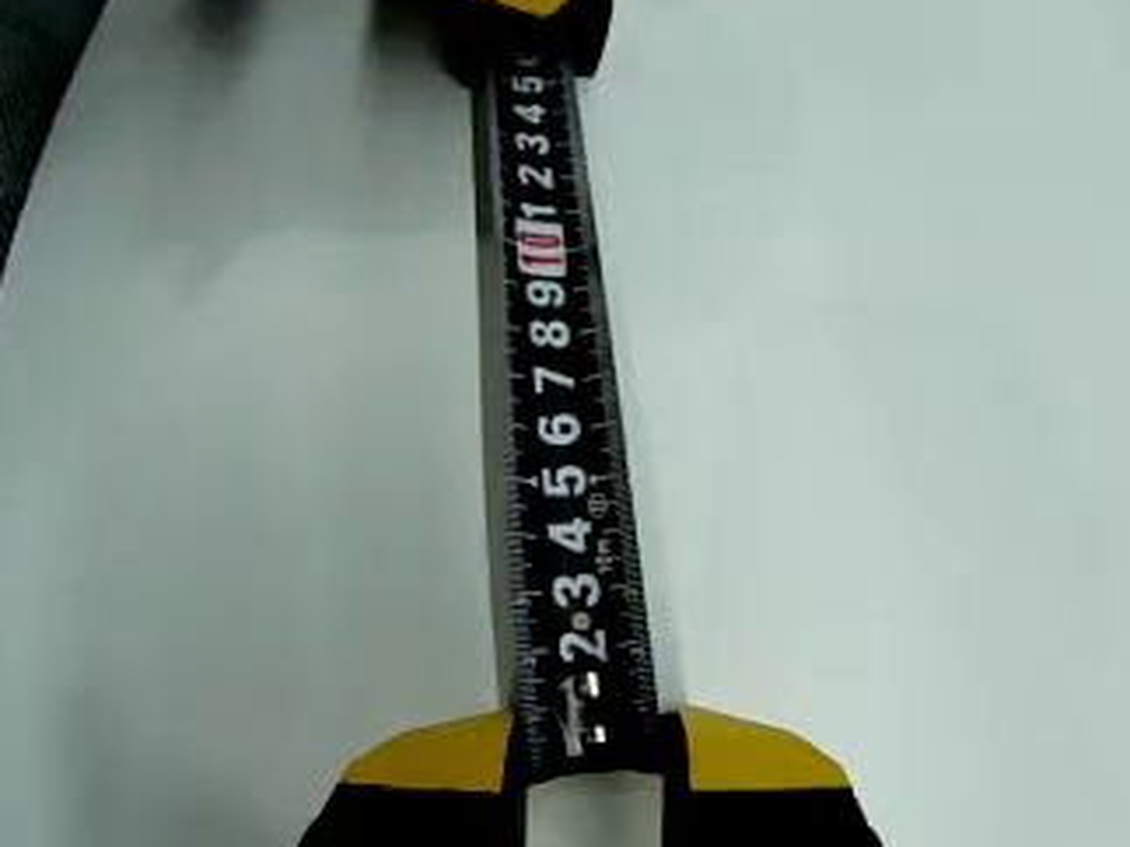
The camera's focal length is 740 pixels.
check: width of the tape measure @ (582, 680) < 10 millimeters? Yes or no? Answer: No
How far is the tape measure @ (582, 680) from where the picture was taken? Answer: 10.8 centimeters
